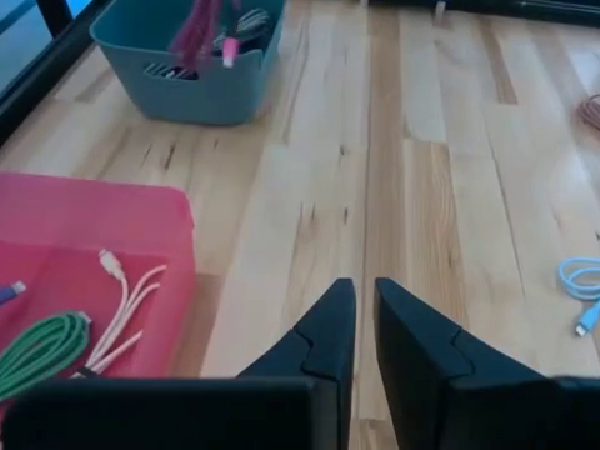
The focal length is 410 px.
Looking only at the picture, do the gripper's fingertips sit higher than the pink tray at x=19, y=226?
No.
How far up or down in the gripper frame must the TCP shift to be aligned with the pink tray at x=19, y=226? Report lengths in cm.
Down by 3.9 cm.
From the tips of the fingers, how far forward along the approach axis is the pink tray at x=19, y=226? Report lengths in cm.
16.8 cm.
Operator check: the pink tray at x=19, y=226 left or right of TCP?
Left.
